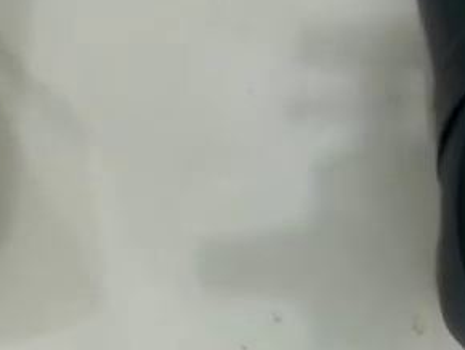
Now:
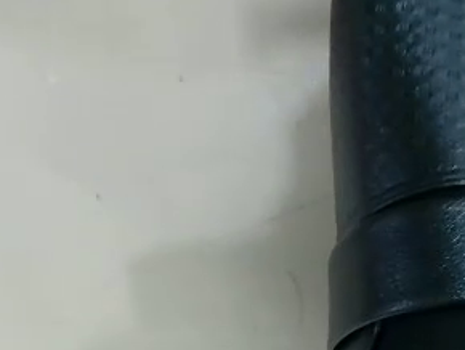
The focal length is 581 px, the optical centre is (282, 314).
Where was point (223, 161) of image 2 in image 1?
[344, 66]
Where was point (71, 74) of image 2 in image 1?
[238, 9]
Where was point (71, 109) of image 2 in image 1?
[236, 32]
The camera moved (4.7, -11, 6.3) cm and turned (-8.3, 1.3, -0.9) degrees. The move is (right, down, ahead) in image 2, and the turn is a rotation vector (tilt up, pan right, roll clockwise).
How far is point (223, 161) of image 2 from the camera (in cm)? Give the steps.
Match in image 1: (344, 66)
Lens distortion: too large to triangulate
Depth by eye ≈ 18.9 cm
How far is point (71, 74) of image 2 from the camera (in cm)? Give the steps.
Match in image 1: (238, 9)
Lens distortion: too large to triangulate
Depth by eye ≈ 17.9 cm
